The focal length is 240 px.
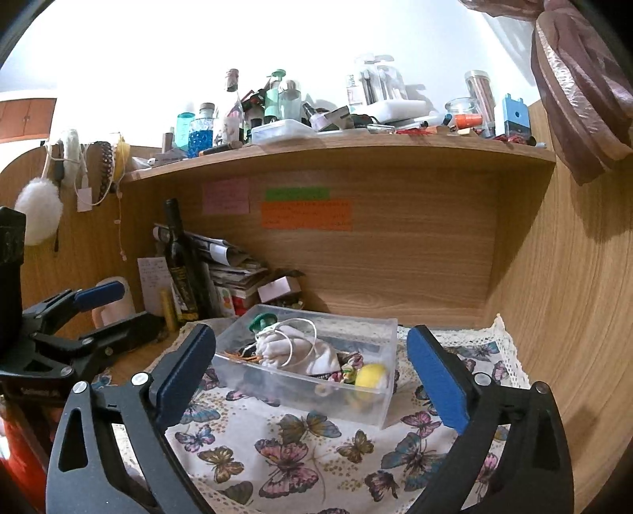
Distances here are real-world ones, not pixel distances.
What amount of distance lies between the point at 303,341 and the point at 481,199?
0.44 metres

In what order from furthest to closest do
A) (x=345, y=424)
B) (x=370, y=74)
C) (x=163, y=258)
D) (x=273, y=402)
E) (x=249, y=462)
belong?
1. (x=163, y=258)
2. (x=370, y=74)
3. (x=273, y=402)
4. (x=345, y=424)
5. (x=249, y=462)

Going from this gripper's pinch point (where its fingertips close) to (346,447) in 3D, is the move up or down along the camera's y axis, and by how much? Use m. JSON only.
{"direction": "down", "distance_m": 0.183}

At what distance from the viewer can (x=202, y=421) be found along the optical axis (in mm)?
255

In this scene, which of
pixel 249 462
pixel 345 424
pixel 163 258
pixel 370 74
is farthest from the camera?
pixel 163 258

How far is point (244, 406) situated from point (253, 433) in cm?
5.2

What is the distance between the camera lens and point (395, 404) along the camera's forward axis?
0.937 feet

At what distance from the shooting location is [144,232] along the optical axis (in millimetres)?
485

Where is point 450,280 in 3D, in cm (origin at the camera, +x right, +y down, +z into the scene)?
(30.2, 4.0, 46.6)

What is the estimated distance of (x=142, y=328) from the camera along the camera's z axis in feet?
0.38

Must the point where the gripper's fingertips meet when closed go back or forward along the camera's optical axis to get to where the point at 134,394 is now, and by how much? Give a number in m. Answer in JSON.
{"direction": "back", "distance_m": 0.075}

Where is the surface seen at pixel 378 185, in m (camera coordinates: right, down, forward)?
(0.136, -0.155, 0.463)

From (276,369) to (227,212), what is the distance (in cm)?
43.1

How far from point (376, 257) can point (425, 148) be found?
28.9 cm

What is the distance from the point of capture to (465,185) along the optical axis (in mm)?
404

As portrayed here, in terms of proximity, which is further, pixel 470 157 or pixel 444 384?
pixel 470 157

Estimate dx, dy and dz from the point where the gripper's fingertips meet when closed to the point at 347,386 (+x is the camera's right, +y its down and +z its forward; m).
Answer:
(0.040, 0.102, 0.118)

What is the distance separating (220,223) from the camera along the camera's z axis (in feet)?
1.95

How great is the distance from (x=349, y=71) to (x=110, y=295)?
0.53 metres

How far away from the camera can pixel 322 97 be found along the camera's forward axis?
457 mm

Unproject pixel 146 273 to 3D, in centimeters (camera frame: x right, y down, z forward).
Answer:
(-38.5, 2.6, 47.7)

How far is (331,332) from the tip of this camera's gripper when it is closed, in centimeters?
35.9

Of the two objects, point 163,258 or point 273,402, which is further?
point 163,258

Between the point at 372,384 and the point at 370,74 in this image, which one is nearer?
the point at 372,384

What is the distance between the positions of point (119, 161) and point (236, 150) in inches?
11.83

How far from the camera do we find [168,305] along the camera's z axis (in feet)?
1.57

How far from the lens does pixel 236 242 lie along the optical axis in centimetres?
59.7
